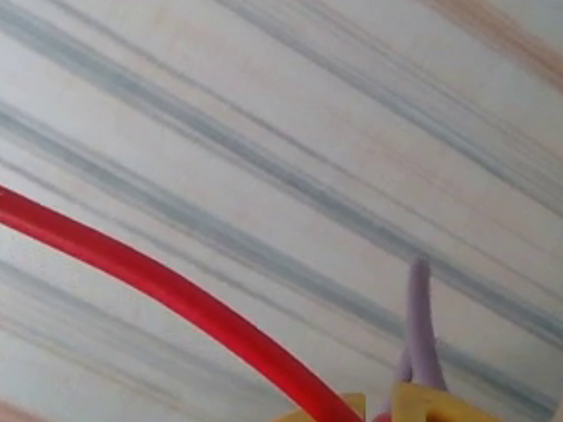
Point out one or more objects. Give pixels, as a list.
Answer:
- red cable (91, 237)

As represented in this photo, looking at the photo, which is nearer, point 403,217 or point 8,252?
point 8,252

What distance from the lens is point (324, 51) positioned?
0.688m

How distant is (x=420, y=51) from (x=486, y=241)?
0.196 metres

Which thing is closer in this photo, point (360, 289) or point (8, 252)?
point (8, 252)

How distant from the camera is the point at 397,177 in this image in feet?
2.339

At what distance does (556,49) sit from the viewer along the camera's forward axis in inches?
28.39

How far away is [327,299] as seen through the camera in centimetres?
71.6

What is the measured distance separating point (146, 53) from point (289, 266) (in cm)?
22.7

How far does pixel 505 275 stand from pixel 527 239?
0.139 ft

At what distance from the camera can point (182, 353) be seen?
2.307 ft

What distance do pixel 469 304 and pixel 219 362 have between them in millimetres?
243

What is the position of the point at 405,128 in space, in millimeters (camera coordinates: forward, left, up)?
(708, -117, 78)

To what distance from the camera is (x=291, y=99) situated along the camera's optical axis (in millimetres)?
690

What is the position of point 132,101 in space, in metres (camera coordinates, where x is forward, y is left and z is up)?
(0.670, 0.126, 0.095)

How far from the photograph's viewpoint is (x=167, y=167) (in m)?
0.681

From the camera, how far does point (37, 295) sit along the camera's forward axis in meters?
0.679
